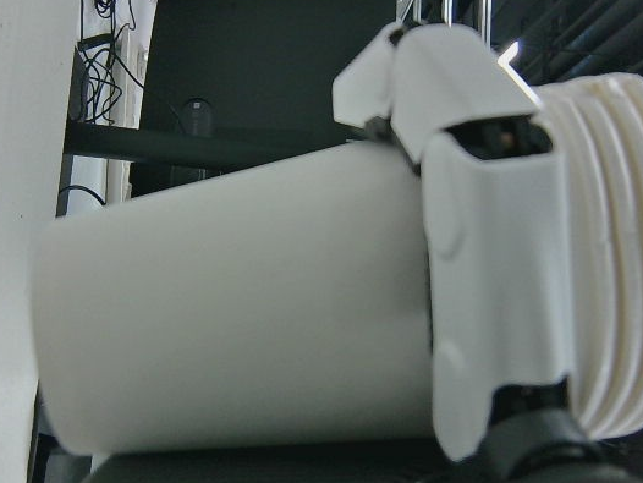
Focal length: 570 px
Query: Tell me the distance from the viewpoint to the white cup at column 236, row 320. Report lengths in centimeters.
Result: about 10.4 cm
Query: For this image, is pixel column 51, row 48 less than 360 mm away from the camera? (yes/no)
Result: no
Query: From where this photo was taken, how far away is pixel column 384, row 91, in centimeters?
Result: about 11.0 cm
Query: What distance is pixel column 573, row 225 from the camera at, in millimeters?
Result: about 91 mm
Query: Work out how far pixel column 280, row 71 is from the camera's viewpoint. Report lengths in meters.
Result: about 0.725 m
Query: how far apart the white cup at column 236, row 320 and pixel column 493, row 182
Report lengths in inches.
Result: about 2.0 in
